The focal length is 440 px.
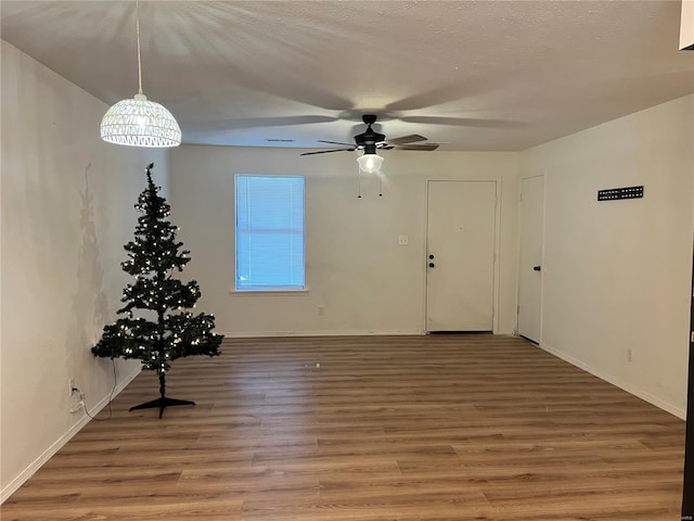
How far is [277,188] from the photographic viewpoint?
5785 millimetres

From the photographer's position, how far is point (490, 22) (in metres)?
2.14

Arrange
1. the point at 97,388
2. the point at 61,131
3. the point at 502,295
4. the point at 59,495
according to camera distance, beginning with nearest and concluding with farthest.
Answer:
the point at 59,495, the point at 61,131, the point at 97,388, the point at 502,295

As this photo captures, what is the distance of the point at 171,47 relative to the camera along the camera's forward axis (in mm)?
2436

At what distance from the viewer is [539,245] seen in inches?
215

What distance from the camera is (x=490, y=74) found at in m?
2.88

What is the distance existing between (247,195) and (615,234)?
4177 millimetres

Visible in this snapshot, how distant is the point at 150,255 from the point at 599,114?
399cm

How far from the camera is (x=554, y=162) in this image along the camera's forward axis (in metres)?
5.11

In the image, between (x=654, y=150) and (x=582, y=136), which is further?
(x=582, y=136)

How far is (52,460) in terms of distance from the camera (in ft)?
9.02

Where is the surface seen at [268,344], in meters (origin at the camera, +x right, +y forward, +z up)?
(-0.98, 5.48, -1.05)

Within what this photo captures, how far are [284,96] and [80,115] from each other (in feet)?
4.89

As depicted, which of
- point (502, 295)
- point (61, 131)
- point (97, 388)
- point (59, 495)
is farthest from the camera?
point (502, 295)

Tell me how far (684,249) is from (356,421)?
2.85 metres

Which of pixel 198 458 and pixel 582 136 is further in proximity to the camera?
pixel 582 136

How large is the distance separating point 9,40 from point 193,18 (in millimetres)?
1100

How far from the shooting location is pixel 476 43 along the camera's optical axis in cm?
240

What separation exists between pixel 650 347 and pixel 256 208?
4.49 metres

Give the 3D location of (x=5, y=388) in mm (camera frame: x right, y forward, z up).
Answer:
(-1839, 2373, -687)

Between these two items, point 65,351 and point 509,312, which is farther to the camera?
point 509,312

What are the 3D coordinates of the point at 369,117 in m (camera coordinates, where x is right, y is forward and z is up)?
(0.20, 3.91, 1.27)

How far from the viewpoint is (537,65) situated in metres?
2.71
